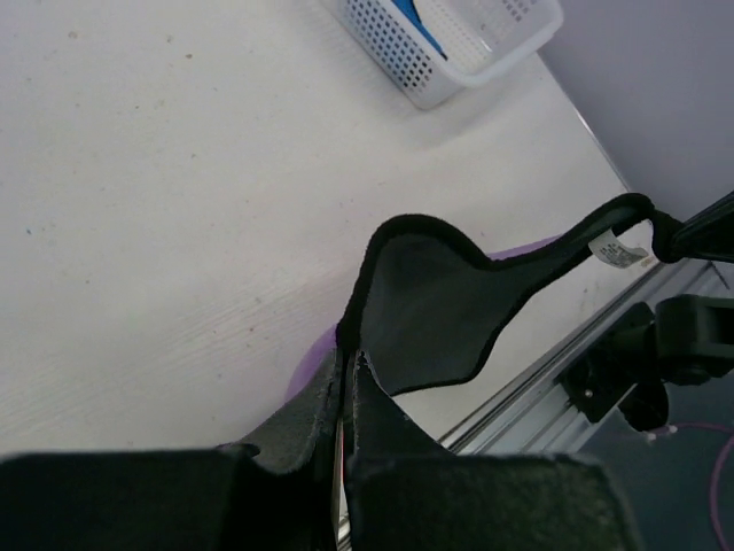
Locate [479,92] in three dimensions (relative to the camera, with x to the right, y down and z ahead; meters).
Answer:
(0.152, -0.269, 0.642)

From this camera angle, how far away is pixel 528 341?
537 millimetres

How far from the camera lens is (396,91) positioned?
0.582 metres

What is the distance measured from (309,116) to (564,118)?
1.378 ft

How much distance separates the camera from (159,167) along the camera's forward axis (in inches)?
17.15

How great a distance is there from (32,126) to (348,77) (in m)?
0.339

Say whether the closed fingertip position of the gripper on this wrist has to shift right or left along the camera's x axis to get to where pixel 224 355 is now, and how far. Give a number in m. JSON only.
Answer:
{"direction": "left", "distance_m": 0.128}

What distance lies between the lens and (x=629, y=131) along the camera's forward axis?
721 millimetres

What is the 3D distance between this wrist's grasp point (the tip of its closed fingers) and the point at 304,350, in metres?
0.295

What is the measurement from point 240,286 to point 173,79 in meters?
0.237

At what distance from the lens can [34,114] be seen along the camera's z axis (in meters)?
0.407

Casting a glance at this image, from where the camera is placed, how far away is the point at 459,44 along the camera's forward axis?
655 millimetres

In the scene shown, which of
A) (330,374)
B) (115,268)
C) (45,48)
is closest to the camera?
(330,374)

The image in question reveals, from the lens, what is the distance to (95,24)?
1.496ft

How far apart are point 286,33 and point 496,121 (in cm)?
30.6

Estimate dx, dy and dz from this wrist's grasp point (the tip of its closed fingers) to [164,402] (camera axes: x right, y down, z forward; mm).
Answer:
(-169, 80, 227)

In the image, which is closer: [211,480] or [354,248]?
[211,480]

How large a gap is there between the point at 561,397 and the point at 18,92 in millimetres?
643

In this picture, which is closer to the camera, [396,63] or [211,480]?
[211,480]

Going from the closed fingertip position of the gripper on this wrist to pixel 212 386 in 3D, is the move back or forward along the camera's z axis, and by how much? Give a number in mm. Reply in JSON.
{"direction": "forward", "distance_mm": 245}

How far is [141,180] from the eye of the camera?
1.394 ft

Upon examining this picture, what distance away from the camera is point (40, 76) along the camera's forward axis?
0.420 m

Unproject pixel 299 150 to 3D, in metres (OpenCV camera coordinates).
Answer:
(-0.083, -0.143, 0.500)

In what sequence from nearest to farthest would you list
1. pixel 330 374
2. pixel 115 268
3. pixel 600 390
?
pixel 330 374 → pixel 115 268 → pixel 600 390

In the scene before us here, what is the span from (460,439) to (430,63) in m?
0.407

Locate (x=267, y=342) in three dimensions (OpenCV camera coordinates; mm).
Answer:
(-101, 60, 423)
